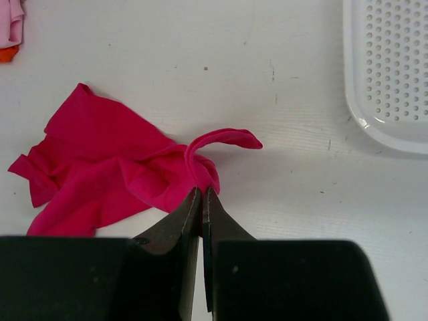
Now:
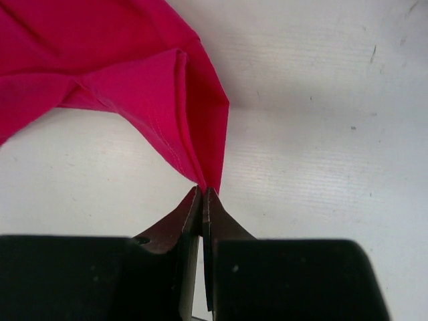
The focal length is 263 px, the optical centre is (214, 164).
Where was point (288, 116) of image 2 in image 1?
[277, 183]
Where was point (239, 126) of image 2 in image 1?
[243, 189]
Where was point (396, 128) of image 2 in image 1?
[351, 193]
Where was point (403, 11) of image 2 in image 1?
[343, 121]
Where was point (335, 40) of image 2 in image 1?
[304, 135]
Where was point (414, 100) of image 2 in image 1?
[359, 174]
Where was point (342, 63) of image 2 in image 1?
[310, 149]
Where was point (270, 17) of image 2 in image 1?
[263, 121]
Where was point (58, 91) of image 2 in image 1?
[122, 162]
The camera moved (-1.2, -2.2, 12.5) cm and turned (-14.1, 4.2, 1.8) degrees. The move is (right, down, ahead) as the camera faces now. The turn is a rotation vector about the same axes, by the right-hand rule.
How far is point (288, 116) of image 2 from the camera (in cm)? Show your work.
In image 1: (277, 183)
Lens distortion: small
Without the rotation = (277, 183) rotated by (14.1, -4.2, -1.8) degrees = (257, 116)
Parallax in x = 257 - 288 = -31 px
Pixels from centre = 257 - 214 = 43 px
Depth = (focal length · move right - pixels from centre · move ahead) / parallax = (263 · (-1.2) - 43 · 12.5) / (-31) = (-315.6 - 537.5) / (-31) = -853.1 / (-31) = 27.5 cm
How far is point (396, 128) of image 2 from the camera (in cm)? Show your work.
In image 1: (351, 193)
Lens distortion: small
Without the rotation = (351, 193) rotated by (14.1, -4.2, -1.8) degrees = (328, 124)
Parallax in x = 328 - 396 = -68 px
Pixels from centre = 328 - 214 = 114 px
Depth = (focal length · move right - pixels from centre · move ahead) / parallax = (263 · (-1.2) - 114 · 12.5) / (-68) = (-315.6 - 1425) / (-68) = -1740.6 / (-68) = 25.6 cm
